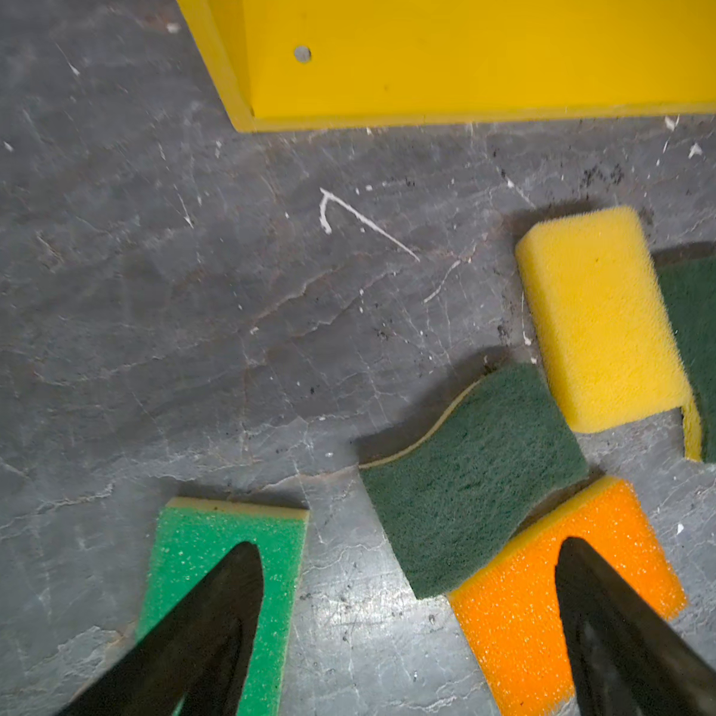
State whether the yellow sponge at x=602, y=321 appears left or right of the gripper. right
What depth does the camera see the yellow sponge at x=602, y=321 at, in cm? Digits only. 22.3
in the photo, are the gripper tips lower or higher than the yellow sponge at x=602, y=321 lower
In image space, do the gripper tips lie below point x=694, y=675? no
